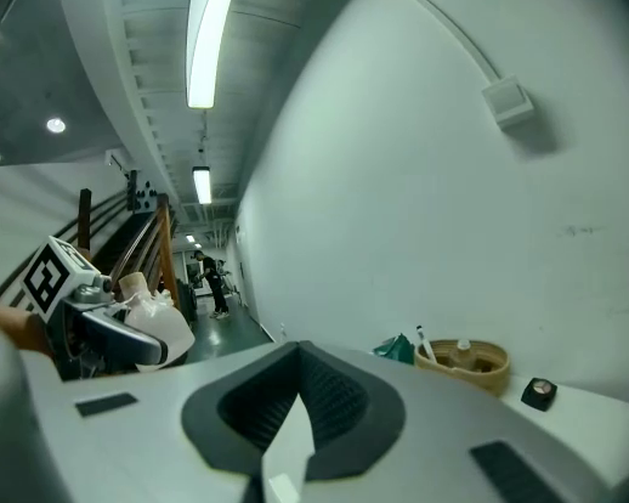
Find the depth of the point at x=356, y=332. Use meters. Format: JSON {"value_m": 0.768}
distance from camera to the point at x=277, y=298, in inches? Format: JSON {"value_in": 68.8}
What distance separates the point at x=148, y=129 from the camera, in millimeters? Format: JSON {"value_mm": 1169}
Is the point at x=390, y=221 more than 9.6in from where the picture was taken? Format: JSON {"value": true}
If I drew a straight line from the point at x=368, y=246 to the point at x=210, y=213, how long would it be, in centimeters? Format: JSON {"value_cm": 388.8}
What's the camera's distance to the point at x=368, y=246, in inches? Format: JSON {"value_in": 26.2}
